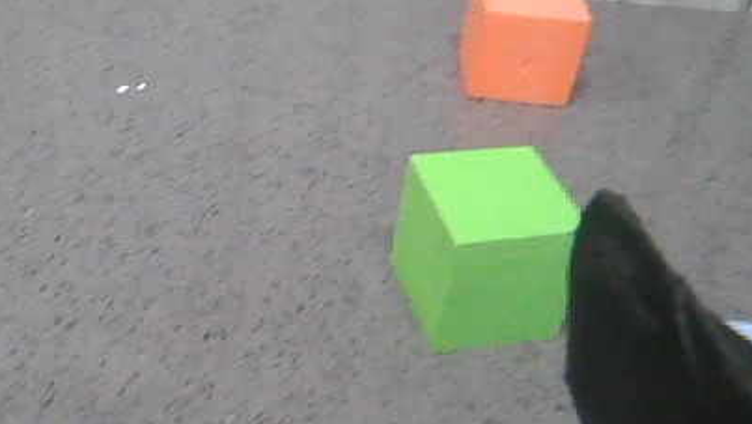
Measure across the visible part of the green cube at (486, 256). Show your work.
True span ≈ 8.5 cm
Opposite edges: (480, 150), (492, 344)
Span in the image = √((492 - 480)² + (344 - 150)²) = 194 px
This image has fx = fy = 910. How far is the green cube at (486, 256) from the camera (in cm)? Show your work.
Depth = focal length · true span / span in the image = 910 · 8.5 / 194 = 39.9 cm
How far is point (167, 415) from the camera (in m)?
0.359
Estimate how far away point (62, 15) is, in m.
0.627
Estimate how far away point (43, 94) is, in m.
0.545
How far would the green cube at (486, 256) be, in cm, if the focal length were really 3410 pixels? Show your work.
Depth = focal length · true span / span in the image = 3410 · 8.5 / 194 = 149.4 cm
